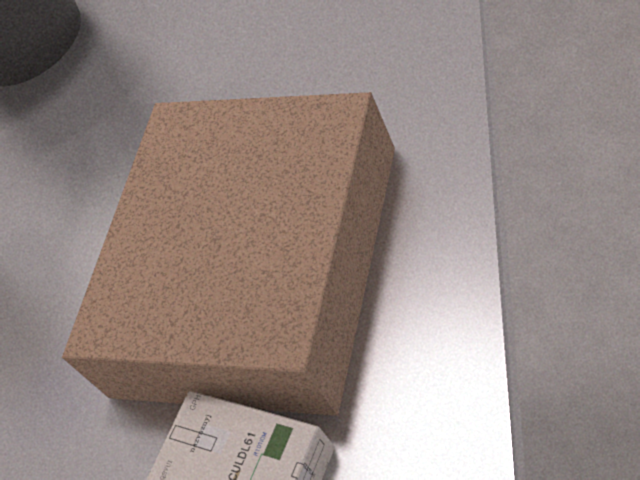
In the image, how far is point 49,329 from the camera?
0.612 meters

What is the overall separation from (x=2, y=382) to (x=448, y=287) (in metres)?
0.269

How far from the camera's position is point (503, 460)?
0.478 meters

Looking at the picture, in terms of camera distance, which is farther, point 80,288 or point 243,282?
point 80,288

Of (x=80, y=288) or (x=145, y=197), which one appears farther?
(x=80, y=288)

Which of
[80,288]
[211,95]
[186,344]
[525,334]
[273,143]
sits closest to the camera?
[186,344]

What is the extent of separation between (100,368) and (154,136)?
14.4 cm

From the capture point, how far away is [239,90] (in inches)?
26.44

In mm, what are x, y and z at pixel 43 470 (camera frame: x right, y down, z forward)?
(-151, 126, 558)

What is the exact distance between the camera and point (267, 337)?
494 millimetres

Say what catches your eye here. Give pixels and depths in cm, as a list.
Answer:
- box (239,254): 52.8 cm

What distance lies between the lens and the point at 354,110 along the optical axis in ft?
1.826

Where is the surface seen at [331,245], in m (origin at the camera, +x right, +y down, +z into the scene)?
(0.006, 0.003, 0.512)

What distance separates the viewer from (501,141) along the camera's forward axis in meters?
1.660

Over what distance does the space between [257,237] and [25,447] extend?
7.14 inches

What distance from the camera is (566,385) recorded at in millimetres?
1398

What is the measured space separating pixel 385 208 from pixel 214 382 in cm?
14.4

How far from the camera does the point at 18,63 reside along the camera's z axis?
731 millimetres
